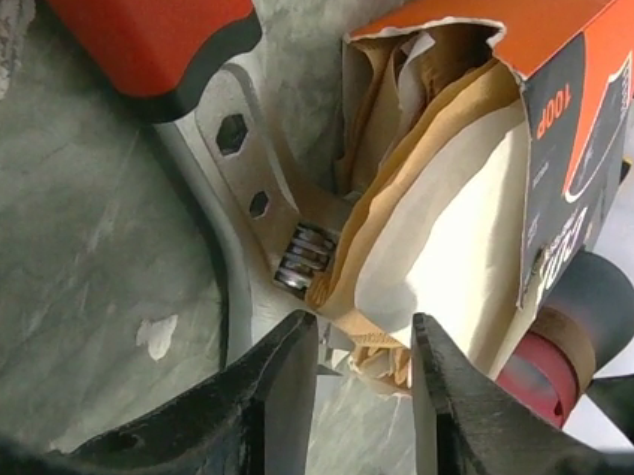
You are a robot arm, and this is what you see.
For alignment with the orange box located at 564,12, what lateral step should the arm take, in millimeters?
Right 54 millimeters
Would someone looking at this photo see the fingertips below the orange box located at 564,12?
Yes
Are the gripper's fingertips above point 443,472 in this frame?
Yes
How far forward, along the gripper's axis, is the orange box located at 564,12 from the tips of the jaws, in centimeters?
Approximately 8.2 centimeters
